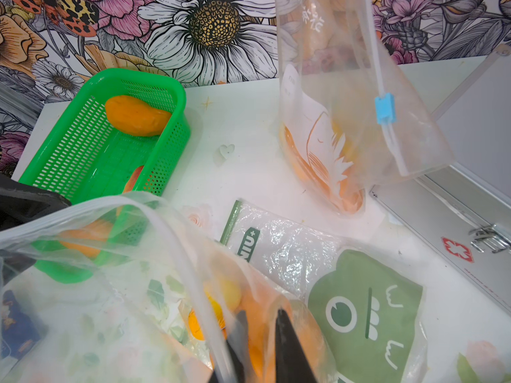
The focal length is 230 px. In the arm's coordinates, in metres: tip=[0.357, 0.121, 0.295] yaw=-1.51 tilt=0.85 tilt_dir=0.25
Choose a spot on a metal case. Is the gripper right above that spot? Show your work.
Metal case: at (498, 211)
Where the gripper would land: (299, 293)
Gap right in the image ≈ 0.197 m
Gap up in the image ≈ 0.075 m
Image right, in the arm's axes = (cos(yaw), sin(yaw)) = (cos(-1.51), sin(-1.51)) = (0.061, -0.998)
Image up, in the arm's axes = (-sin(yaw), cos(yaw)) = (0.998, 0.061)
Move = gap right × image right + gap up × image up = 0.197 × (0.061, -0.998) + 0.075 × (0.998, 0.061) = (0.087, -0.192) m
Target = tip + move = (0.357, 0.121) + (0.087, -0.192) = (0.444, -0.071) m
Length of the move = √(0.087² + (-0.192)²) = 0.211 m
Lined up (within 0.02 m)? 0.211 ≥ 0.02, so no
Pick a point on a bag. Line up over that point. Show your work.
Bag: at (330, 100)
Where the gripper would land: (299, 293)
Gap right in the image ≈ 0.051 m
Gap up in the image ≈ 0.176 m
Image right, in the arm's axes = (cos(yaw), sin(yaw)) = (cos(-1.51), sin(-1.51)) = (0.061, -0.998)
Image up, in the arm's axes = (-sin(yaw), cos(yaw)) = (0.998, 0.061)
Move = gap right × image right + gap up × image up = 0.051 × (0.061, -0.998) + 0.176 × (0.998, 0.061) = (0.179, -0.040) m
Target = tip + move = (0.357, 0.121) + (0.179, -0.040) = (0.536, 0.081) m
Length of the move = √(0.179² + (-0.040)²) = 0.183 m
Lined up already (within 0.02 m)? 0.183 ≥ 0.02, so no
